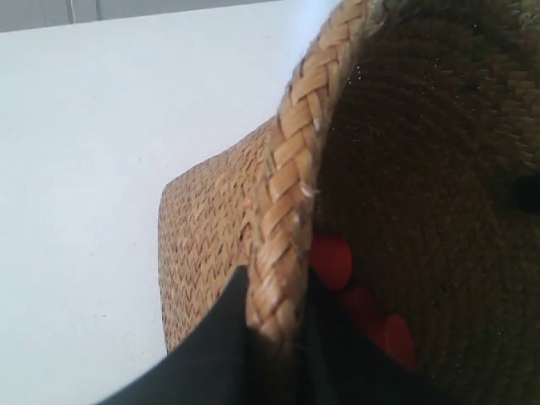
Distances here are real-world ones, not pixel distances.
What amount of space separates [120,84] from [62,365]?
364mm

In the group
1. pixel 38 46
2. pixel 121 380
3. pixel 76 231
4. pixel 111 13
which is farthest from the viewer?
pixel 111 13

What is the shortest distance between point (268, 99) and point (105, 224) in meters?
0.298

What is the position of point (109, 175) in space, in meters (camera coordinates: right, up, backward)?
(-0.179, 0.010, -0.469)

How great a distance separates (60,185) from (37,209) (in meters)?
0.036

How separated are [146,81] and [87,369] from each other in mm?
382

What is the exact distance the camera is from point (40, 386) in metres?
0.328

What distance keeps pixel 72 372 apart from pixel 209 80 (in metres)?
0.415

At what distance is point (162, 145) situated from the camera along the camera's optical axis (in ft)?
1.684

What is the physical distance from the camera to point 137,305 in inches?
15.09

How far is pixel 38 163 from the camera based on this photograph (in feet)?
1.512

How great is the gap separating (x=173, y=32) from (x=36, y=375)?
520 mm

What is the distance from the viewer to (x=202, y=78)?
612 millimetres

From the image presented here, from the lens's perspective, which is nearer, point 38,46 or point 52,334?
point 52,334

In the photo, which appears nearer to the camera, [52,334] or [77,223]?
[52,334]

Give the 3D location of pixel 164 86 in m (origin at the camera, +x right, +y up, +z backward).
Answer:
(-0.146, 0.136, -0.584)

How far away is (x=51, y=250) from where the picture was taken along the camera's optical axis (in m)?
0.401

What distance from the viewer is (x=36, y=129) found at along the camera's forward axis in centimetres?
49.0

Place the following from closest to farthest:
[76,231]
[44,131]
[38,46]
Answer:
[76,231] → [44,131] → [38,46]

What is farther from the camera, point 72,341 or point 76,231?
point 76,231

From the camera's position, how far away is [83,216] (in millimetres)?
431

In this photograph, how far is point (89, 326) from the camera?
364mm

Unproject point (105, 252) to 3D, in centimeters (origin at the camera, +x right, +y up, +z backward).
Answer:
(-16.0, -6.8, -41.0)
